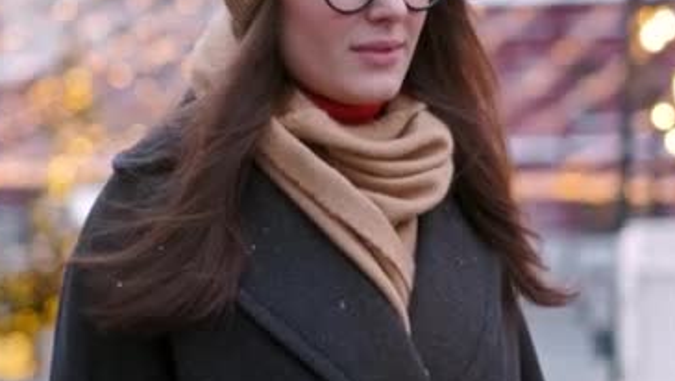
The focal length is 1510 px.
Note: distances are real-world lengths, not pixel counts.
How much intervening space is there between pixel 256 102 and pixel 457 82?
0.36m

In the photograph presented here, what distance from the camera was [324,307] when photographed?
1.67 meters

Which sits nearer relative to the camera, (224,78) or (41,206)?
(224,78)

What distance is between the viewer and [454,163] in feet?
6.42

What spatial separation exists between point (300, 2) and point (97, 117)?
60.0ft

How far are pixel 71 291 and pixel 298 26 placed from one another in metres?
0.39

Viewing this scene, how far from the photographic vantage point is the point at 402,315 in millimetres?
1699

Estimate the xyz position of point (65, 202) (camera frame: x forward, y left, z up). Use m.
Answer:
(18.23, 3.30, -0.15)

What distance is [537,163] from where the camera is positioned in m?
30.5

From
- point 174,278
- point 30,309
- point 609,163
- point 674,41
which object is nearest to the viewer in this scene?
point 174,278

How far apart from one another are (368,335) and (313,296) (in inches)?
2.9

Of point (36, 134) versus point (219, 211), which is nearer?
point (219, 211)

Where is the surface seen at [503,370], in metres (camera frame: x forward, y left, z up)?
(1.81, -0.20, -0.21)

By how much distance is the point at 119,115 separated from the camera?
102ft

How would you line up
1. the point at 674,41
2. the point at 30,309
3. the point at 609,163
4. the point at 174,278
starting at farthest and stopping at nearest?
the point at 609,163 → the point at 30,309 → the point at 674,41 → the point at 174,278

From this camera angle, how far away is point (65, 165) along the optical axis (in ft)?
64.8

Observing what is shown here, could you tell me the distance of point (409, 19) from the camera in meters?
1.72

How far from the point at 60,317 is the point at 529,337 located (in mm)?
654

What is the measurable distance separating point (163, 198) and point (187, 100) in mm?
207

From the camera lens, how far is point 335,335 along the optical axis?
1652 mm

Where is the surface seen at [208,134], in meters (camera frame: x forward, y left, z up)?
(1.68, 0.14, 0.06)

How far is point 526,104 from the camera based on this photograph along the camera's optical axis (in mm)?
30191

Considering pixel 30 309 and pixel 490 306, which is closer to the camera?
pixel 490 306
